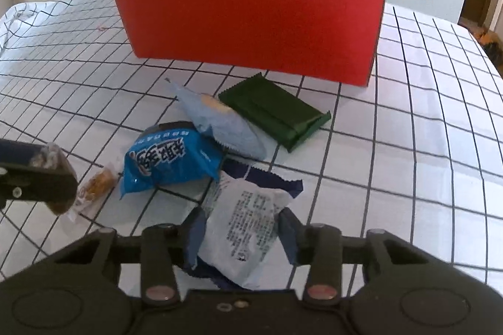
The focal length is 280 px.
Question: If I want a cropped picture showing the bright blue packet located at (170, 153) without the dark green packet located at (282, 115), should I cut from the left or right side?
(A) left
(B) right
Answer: B

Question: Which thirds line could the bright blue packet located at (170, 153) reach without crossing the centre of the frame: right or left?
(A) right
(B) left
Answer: B

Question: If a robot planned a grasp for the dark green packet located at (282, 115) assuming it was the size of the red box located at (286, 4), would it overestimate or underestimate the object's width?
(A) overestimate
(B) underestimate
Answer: A

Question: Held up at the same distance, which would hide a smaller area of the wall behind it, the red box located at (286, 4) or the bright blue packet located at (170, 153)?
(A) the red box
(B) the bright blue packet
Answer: B

